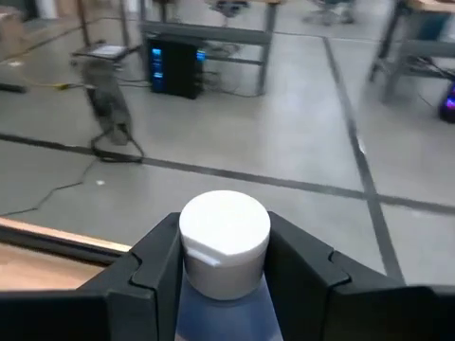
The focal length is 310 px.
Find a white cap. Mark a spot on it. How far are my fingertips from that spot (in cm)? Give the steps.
Where the fingertips would meet: pixel (225, 222), depth ≈ 10.9 cm
White cap: pixel (224, 219), depth ≈ 9.3 cm
Ahead = object depth - fingertip depth = 9.3 - 10.9 = -1.6 cm
Right of the fingertips ≈ -0.2 cm
Down from the fingertips ≈ -0.4 cm
Total distance = √(ahead² + right² + down²) = √((-1.6)² + (-0.2)² + (-0.4)²) = 1.7 cm
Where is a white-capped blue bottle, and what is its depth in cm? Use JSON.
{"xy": [226, 308], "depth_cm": 9.3}
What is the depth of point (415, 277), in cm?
138.9
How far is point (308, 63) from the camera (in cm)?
360.2
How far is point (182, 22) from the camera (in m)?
2.814
